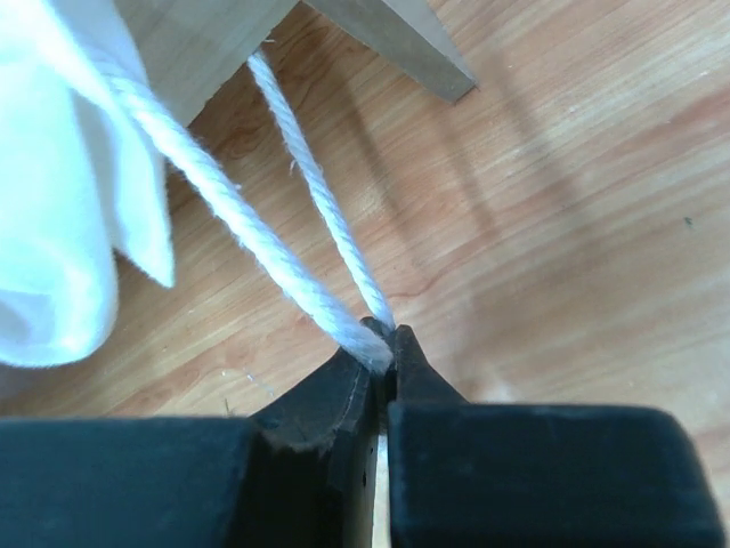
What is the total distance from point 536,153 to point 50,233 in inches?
5.91

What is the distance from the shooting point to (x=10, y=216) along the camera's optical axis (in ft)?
0.410

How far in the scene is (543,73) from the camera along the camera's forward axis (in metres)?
0.170

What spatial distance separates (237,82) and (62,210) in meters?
0.160

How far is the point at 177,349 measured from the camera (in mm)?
285

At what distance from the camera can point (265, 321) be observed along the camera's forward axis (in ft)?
0.810

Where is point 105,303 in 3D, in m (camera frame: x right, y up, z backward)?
(-0.073, -0.008, -0.144)

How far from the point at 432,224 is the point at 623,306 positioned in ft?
0.252

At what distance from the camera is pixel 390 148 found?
0.677 feet

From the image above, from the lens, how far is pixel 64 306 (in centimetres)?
14.6

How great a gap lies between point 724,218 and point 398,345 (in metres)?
0.108

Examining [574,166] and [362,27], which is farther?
[574,166]

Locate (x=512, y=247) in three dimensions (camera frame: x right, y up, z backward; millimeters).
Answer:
(54, 10, -176)

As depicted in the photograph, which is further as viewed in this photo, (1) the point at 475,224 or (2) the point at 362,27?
(1) the point at 475,224

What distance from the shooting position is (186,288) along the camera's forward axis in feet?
0.925

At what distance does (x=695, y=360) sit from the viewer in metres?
0.142

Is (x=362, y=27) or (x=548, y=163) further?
(x=548, y=163)

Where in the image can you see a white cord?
(269,246)
